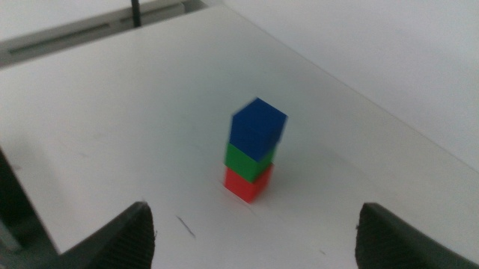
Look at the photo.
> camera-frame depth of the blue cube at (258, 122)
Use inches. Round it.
I'd say 16in.
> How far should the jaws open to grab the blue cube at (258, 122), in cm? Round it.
That'd be about 7cm.
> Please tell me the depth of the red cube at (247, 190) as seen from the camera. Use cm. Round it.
Around 48cm.
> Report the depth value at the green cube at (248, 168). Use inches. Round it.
The camera is 18in from the green cube at (248, 168).
